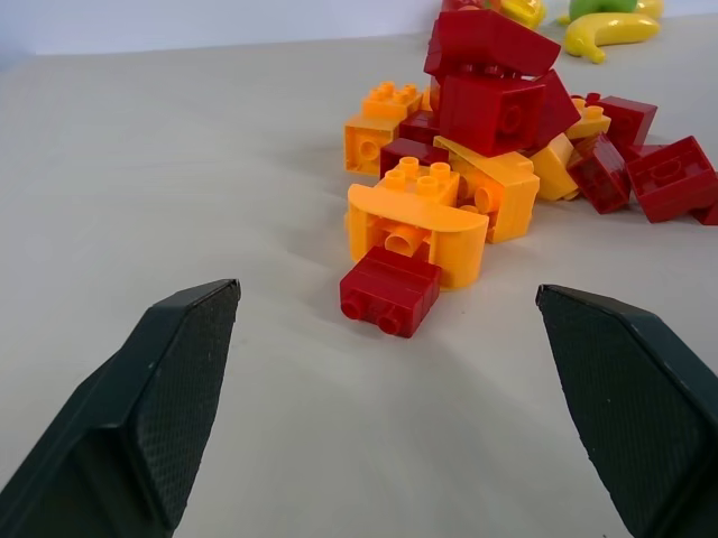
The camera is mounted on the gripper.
(1) Estimate depth: the spot at pixel (615,484).
Solution: Approximately 0.072m
(2) Any idea how far the spot at pixel (604,57) is from the spot at pixel (135,502)?
Solution: Approximately 0.572m
(3) What's farther from the viewpoint: the spot at pixel (466,274) or the spot at pixel (545,117)?
Solution: The spot at pixel (545,117)
(4) Which is further into the scene, the spot at pixel (486,221) or the spot at pixel (634,452)?
Solution: The spot at pixel (486,221)
(5) Measure how far the spot at pixel (545,117) and the spot at pixel (634,452) are from each other.
Solution: Approximately 0.187m
(6) At what distance from the camera does the spot at pixel (604,57) appear?
Solution: Approximately 0.472m
(7) What's the range from the camera to the spot at pixel (135,502)?
Solution: Approximately 0.062m
(8) how far apart the spot at pixel (466,274) and the spot at pixel (615,484)
Solution: Approximately 0.115m
